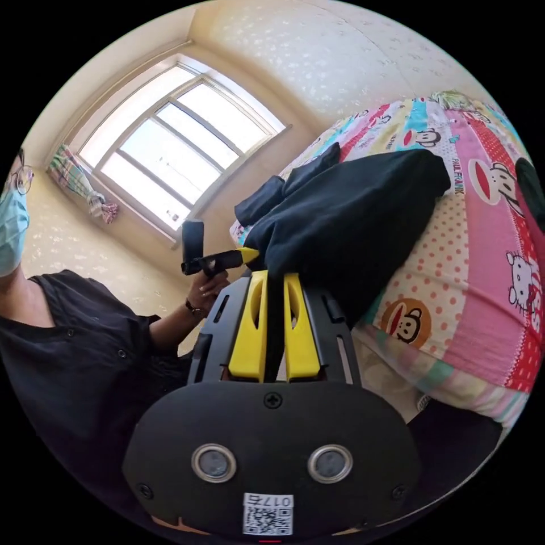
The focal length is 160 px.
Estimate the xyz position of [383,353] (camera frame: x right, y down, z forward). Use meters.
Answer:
(0.164, 0.111, 0.189)

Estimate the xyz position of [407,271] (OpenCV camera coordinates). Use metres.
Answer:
(0.195, -0.011, 0.183)

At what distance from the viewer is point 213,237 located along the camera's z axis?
4.939ft

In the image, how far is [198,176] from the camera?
4.571ft

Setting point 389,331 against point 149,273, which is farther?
point 149,273

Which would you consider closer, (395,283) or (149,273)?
(395,283)

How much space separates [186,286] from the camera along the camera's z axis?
1.555 m

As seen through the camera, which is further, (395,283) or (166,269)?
(166,269)

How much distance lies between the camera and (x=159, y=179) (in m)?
1.214

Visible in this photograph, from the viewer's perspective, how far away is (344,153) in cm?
55.5

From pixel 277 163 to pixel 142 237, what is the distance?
158.8 centimetres

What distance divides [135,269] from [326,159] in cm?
151.9

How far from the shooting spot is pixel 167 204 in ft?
4.412

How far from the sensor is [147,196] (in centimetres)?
122.6

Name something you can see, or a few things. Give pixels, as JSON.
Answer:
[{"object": "black pants", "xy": [352, 216]}, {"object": "window", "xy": [170, 147]}]

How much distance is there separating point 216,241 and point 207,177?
737 mm

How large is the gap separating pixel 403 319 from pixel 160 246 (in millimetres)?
1783

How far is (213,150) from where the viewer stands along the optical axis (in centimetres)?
134.7
